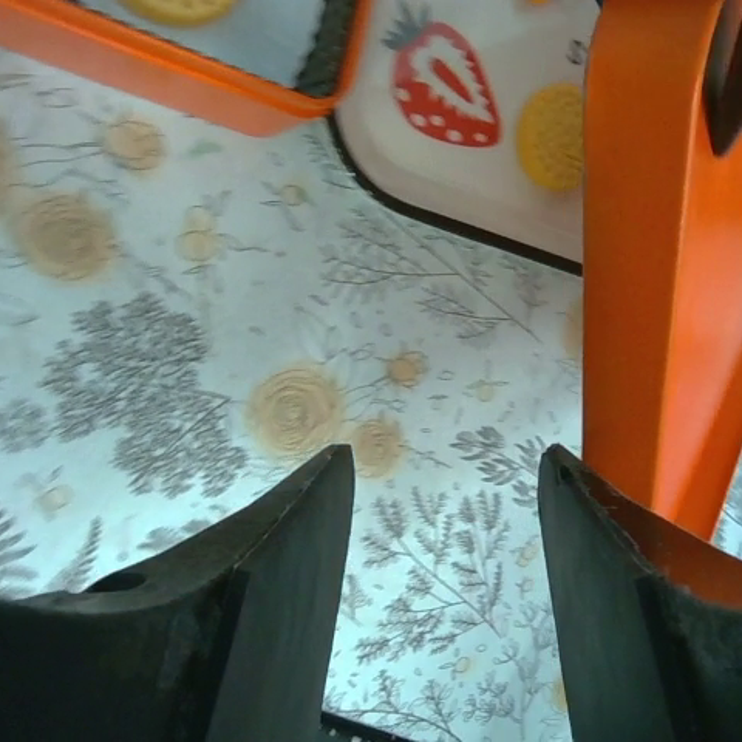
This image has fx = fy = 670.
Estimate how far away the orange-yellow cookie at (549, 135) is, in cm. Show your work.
Real size ≈ 4.8 cm
Edge pixels: (549, 85), (549, 189)
Size in pixels = 189 − 85 = 104 px
Distance from the camera = focal length × real size / size in pixels = 670 × 4.8 / 104 = 30.9 cm
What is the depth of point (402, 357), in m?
0.302
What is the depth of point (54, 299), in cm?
22.3
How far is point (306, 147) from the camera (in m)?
0.261
